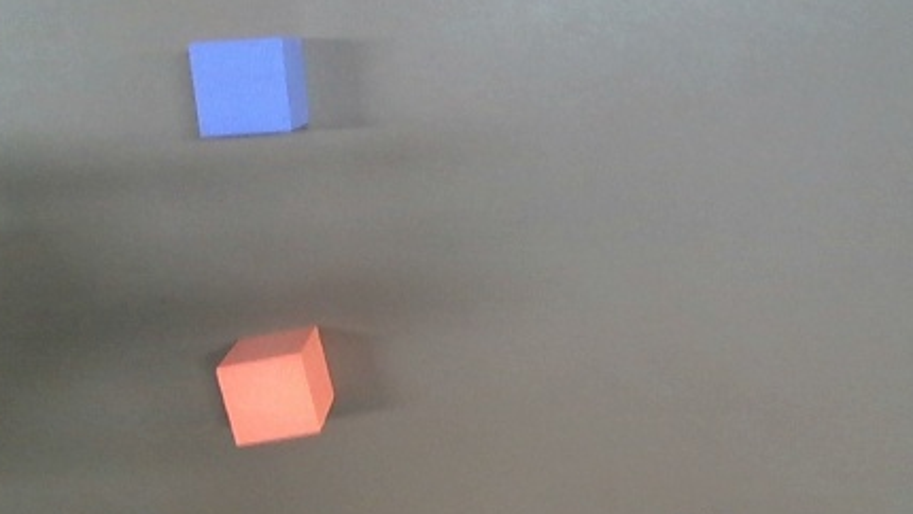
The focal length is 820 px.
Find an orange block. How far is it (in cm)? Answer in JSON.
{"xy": [272, 377], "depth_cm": 57.2}
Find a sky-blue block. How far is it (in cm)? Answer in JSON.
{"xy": [249, 79], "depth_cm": 52.2}
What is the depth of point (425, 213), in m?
0.609
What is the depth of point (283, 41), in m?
0.523
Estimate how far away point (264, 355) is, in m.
0.580
